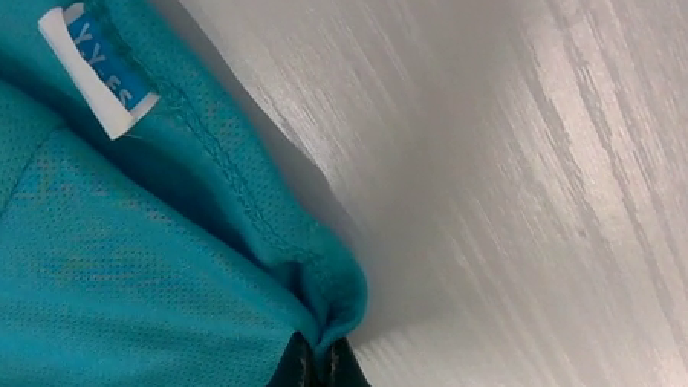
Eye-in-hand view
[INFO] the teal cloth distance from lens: 147 mm.
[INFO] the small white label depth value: 120 mm.
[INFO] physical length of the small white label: 27 mm.
